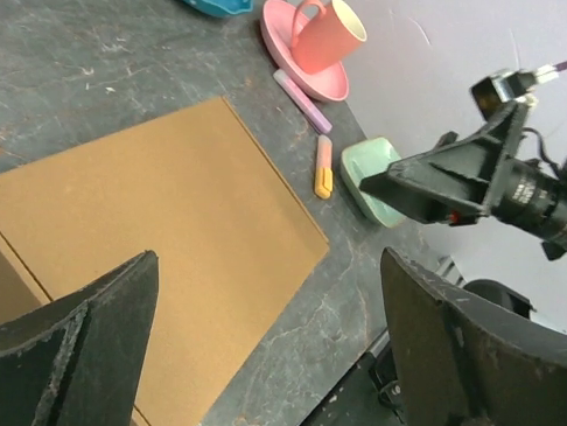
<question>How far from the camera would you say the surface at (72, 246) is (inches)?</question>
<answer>10.2 inches</answer>
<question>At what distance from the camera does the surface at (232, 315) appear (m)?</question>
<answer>0.323 meters</answer>
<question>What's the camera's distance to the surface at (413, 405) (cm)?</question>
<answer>11.5 centimeters</answer>
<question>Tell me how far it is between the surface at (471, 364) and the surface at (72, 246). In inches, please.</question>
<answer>9.3 inches</answer>
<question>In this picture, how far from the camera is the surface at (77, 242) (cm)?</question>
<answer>26.3 centimeters</answer>
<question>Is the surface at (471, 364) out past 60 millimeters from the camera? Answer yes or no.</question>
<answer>yes</answer>
